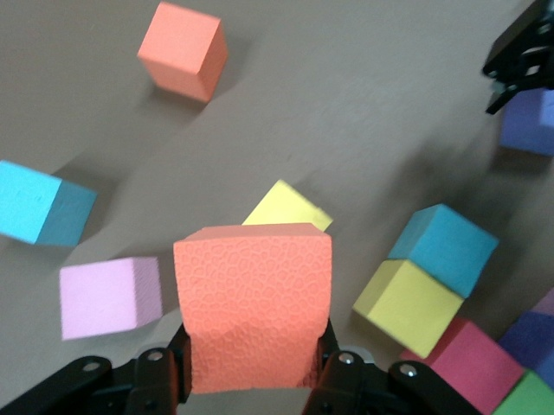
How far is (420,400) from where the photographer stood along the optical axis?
0.307ft

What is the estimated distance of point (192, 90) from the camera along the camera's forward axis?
1.157 feet

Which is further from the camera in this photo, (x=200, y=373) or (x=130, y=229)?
(x=130, y=229)

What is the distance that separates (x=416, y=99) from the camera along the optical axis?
0.373m

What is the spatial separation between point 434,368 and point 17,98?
0.500m

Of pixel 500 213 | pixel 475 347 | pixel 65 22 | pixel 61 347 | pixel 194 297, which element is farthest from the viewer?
pixel 65 22

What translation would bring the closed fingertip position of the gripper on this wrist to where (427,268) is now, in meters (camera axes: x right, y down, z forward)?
(0.138, -0.013, 0.124)

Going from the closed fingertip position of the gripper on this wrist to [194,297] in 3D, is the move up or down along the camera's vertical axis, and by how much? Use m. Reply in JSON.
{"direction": "up", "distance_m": 0.030}

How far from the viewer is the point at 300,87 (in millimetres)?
373

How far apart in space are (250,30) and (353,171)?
0.658 ft

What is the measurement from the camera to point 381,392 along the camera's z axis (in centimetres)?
10.5

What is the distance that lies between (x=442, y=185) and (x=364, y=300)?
6.02 inches

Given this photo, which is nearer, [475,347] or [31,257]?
[475,347]

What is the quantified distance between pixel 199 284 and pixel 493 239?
10.85 inches

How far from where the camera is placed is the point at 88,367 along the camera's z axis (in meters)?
0.106

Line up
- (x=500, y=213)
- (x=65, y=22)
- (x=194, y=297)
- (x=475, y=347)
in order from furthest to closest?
(x=65, y=22)
(x=500, y=213)
(x=475, y=347)
(x=194, y=297)

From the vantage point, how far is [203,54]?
1.025 feet

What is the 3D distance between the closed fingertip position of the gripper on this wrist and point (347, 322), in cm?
19.8

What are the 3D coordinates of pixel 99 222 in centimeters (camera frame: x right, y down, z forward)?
(-18.9, 1.2, 35.0)

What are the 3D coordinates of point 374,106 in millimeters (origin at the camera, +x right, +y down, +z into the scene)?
(105, -116, 371)

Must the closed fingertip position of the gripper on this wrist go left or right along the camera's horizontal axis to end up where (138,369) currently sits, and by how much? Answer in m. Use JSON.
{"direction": "left", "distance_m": 0.036}

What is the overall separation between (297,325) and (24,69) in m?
0.433

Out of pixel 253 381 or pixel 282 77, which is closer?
pixel 253 381

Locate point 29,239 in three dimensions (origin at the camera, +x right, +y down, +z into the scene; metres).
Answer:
(-0.215, 0.024, 0.286)

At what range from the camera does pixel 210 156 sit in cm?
36.1

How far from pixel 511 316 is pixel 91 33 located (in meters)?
0.551

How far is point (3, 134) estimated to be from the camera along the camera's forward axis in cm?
36.3
